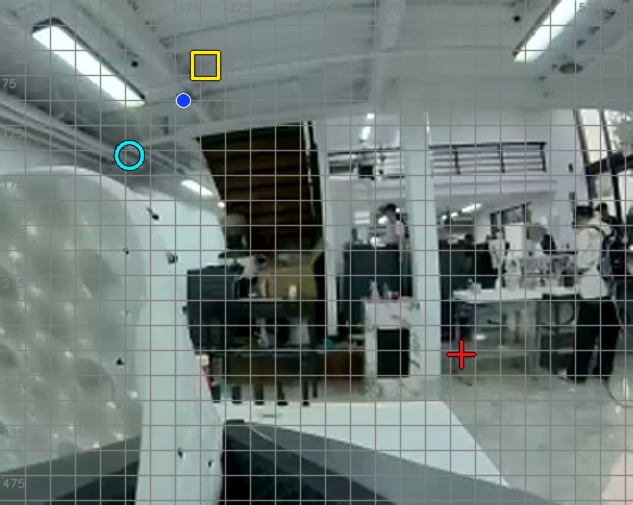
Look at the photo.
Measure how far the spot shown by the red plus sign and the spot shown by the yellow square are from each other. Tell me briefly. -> I'd say 350 cm.
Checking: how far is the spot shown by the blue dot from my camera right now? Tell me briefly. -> Close to 248 cm.
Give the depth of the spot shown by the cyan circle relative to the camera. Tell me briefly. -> Close to 374 cm.
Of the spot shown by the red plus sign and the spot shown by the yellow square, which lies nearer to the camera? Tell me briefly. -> the spot shown by the yellow square
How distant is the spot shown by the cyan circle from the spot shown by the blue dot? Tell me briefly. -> I'd say 172 cm.
